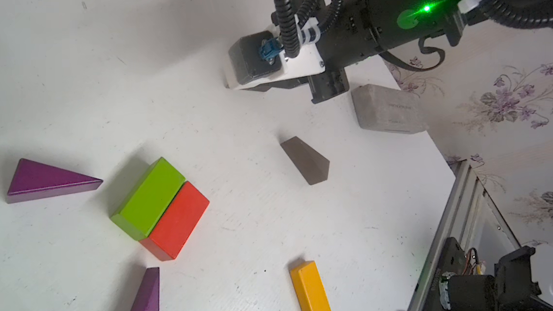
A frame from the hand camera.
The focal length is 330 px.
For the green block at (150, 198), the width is 1.2 inches.
